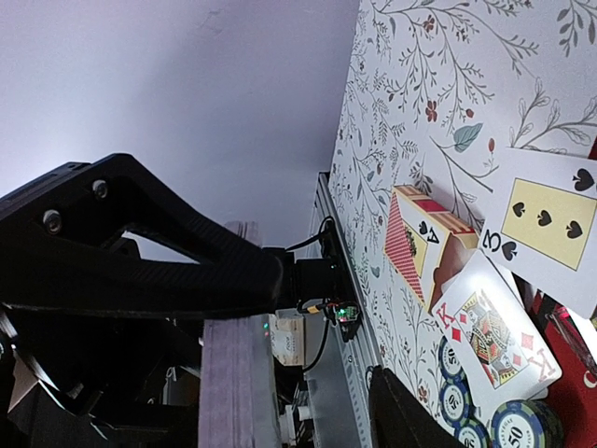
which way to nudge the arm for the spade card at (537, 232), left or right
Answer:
Right.
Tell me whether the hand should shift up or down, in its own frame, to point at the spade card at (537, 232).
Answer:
Up.
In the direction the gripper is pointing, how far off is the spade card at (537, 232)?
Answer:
0.047 m.
